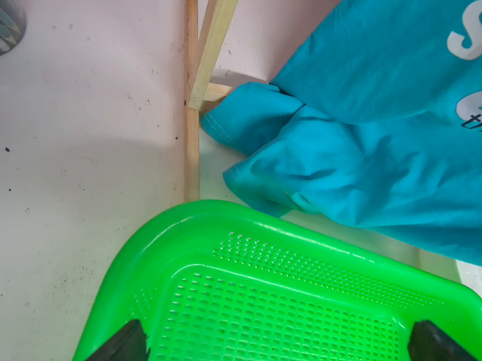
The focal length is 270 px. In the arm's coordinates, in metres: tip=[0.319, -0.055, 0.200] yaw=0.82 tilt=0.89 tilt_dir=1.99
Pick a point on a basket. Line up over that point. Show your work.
Basket: pixel (278, 314)
Spot straight below the gripper: (191, 301)
Offset right in the picture ≈ 0.088 m
Offset up in the picture ≈ -0.015 m
Picture right, in the arm's axes = (cos(yaw), sin(yaw)) = (cos(0.82), sin(0.82)) = (0.682, 0.731)
Picture up, in the arm's axes = (-sin(yaw), cos(yaw)) = (-0.731, 0.682)
Move = offset right × picture right + offset up × picture up = 0.088 × (0.682, 0.731) + (-0.015) × (-0.731, 0.682) = (0.071, 0.054) m
New position = tip + move = (0.319, -0.055) + (0.071, 0.054) = (0.390, -0.001) m
Length of the move = √(0.071² + 0.054²) = 0.089 m
Lined up already (within 0.02 m)? 0.089 ≥ 0.02, so no
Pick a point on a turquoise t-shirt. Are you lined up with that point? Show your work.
Turquoise t-shirt: pixel (458, 119)
Spot straight below the gripper: (191, 301)
Offset right in the picture ≈ 0.165 m
Offset up in the picture ≈ 0.129 m
Picture right, in the arm's axes = (cos(yaw), sin(yaw)) = (cos(0.82), sin(0.82)) = (0.682, 0.731)
Picture up, in the arm's axes = (-sin(yaw), cos(yaw)) = (-0.731, 0.682)
Move = offset right × picture right + offset up × picture up = 0.165 × (0.682, 0.731) + 0.129 × (-0.731, 0.682) = (0.018, 0.209) m
New position = tip + move = (0.319, -0.055) + (0.018, 0.209) = (0.337, 0.154) m
Length of the move = √(0.018² + 0.209²) = 0.210 m
Lined up (within 0.02 m)? 0.210 ≥ 0.02, so no
